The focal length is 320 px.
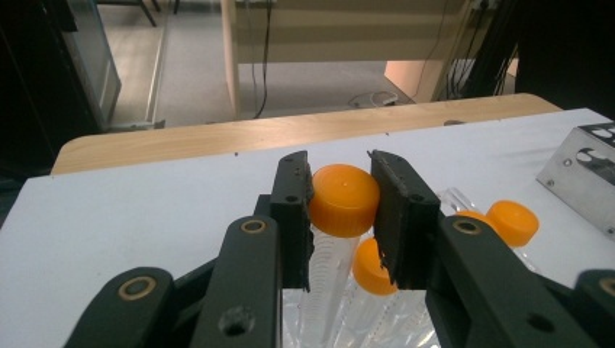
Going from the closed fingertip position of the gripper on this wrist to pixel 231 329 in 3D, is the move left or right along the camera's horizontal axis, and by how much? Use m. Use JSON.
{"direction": "left", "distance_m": 0.022}

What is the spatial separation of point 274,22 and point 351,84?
37.99 inches

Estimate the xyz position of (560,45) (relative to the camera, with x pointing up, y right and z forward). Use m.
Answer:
(0.470, 0.940, 1.149)

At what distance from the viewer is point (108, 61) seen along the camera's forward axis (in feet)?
5.15

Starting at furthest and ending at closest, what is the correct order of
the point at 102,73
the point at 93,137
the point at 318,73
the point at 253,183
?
the point at 318,73
the point at 102,73
the point at 93,137
the point at 253,183

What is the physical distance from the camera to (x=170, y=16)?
3.19m

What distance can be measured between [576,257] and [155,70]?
2.38 meters

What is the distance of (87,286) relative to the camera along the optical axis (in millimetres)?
225

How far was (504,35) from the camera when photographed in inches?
50.77

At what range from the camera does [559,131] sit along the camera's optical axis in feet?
1.53

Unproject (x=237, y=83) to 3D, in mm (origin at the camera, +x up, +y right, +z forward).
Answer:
(439, -335, 1533)

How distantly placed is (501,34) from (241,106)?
4.250 feet

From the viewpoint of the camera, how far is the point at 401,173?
0.298 feet

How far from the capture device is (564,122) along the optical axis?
1.614 ft

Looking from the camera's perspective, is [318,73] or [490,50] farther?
[318,73]

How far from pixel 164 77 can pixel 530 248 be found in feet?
7.26

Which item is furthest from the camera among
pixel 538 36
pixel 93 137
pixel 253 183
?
pixel 538 36

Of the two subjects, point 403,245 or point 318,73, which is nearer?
point 403,245

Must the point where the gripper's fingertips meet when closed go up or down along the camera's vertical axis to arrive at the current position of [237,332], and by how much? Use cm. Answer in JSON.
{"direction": "down", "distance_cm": 1.8}

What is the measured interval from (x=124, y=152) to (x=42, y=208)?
0.12m

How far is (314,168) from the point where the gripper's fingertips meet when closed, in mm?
237

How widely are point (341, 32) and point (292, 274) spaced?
152.4 cm

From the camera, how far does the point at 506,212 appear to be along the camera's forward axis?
5.71 inches

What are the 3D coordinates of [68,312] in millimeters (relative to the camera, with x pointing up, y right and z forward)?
(-94, -160, 211)

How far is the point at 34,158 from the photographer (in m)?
1.09

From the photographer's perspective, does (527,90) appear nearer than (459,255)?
No

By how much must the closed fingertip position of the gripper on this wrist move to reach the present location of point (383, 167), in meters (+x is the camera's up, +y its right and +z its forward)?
(0.008, 0.013, -0.016)
